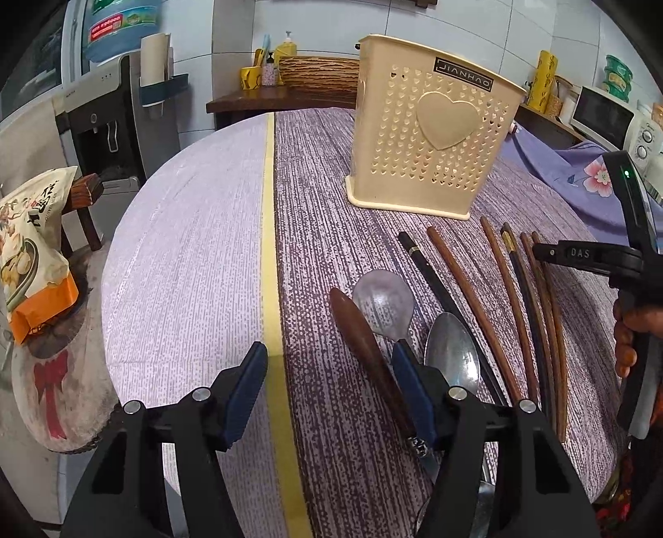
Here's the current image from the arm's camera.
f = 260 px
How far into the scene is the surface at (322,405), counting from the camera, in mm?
114
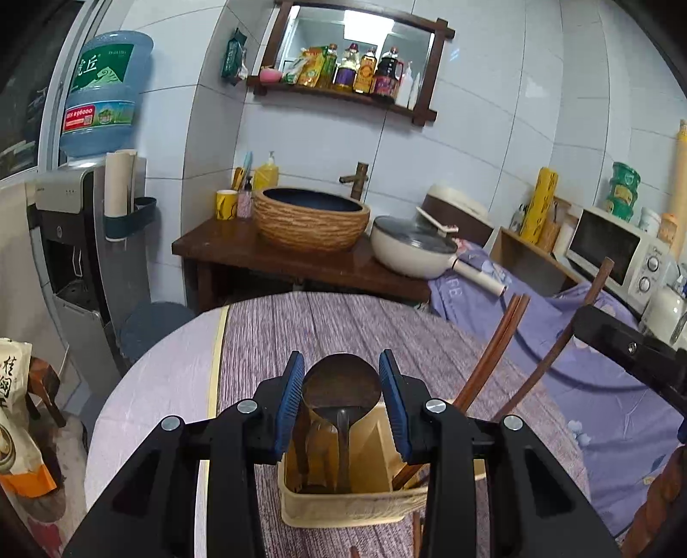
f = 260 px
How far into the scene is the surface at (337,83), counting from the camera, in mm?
765
